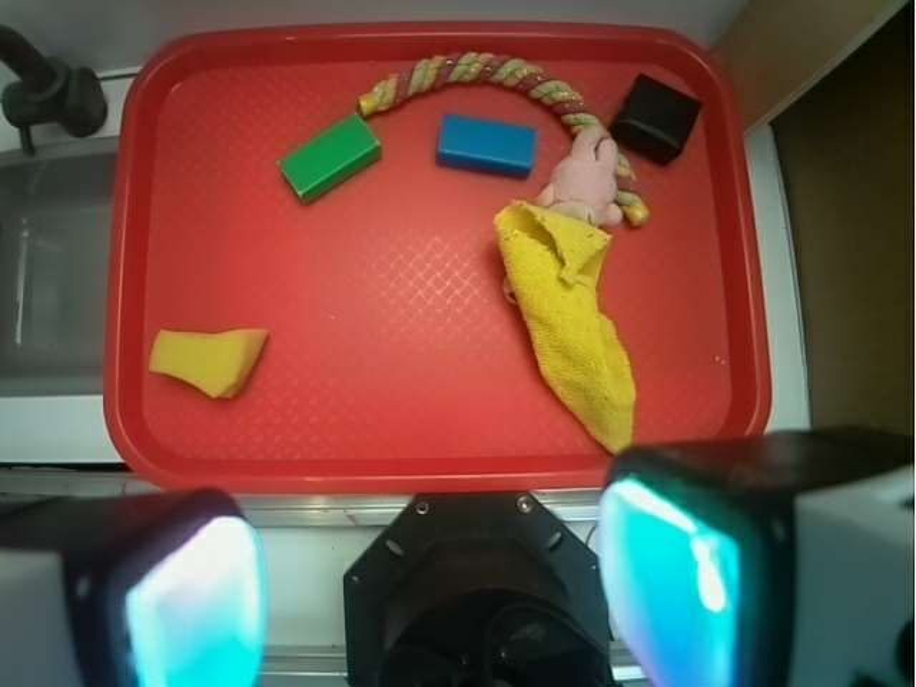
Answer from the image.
To grab the sponge, should the gripper move toward the left or right side of the image? Left.
A card covers exactly one half of the image, left or right. Which half must it be if the sponge is showing? Right.
Which edge of the image, right or left, should be trimmed inward to remove the blue block at (487, 143) while keeping the green block at (331, 156)? Right.
If a finger tracing straight across the picture must touch the green block at (331, 156) before the black block at (657, 118), does it start from the right or left? Left.
